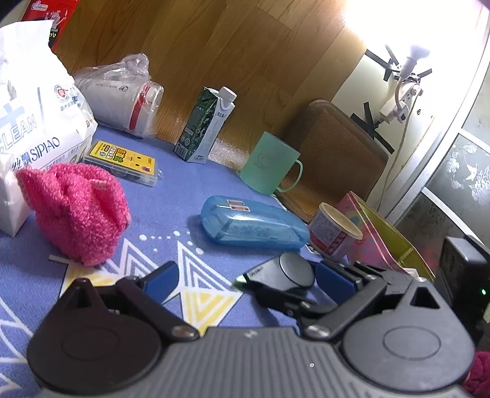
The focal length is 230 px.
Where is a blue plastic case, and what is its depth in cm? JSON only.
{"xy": [233, 221], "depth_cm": 21.6}
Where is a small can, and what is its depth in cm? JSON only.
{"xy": [332, 232], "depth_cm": 31.6}
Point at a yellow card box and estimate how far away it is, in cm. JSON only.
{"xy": [125, 163], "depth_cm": 21.8}
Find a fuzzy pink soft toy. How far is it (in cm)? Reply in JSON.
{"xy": [79, 203], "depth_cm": 10.0}
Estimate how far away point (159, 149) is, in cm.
32.5
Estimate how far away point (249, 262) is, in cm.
22.3
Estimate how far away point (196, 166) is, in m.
0.353
